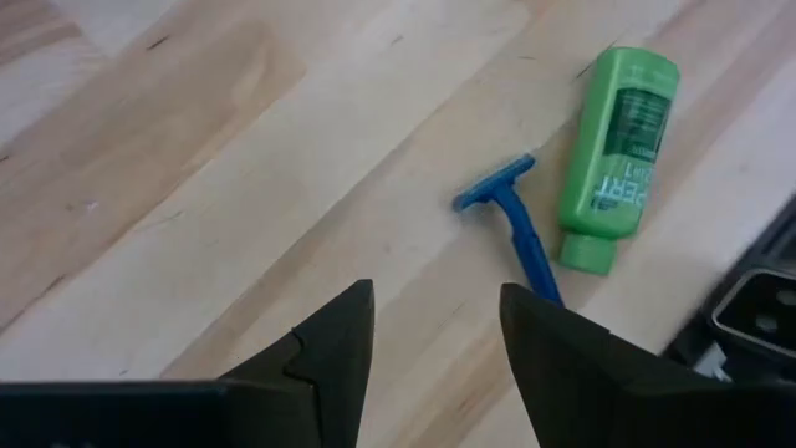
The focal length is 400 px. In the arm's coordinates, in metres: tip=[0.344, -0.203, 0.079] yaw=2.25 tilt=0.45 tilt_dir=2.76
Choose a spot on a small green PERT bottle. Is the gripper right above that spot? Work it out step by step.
Small green PERT bottle: pixel (637, 76)
Spot straight below the gripper: (365, 254)
Gap right in the image ≈ 0.112 m
Gap up in the image ≈ 0.074 m
Image right, in the arm's axes = (cos(yaw), sin(yaw)) = (cos(2.25), sin(2.25)) = (-0.628, 0.778)
Image up, in the arm's axes = (-sin(yaw), cos(yaw)) = (-0.778, -0.628)
Move = gap right × image right + gap up × image up = 0.112 × (-0.628, 0.778) + 0.074 × (-0.778, -0.628) = (-0.128, 0.041) m
New position = tip + move = (0.344, -0.203) + (-0.128, 0.041) = (0.216, -0.162) m
Distance to move = √((-0.128)² + 0.041²) = 0.134 m
Lined up (within 0.02 m)? 0.134 ≥ 0.02, so no
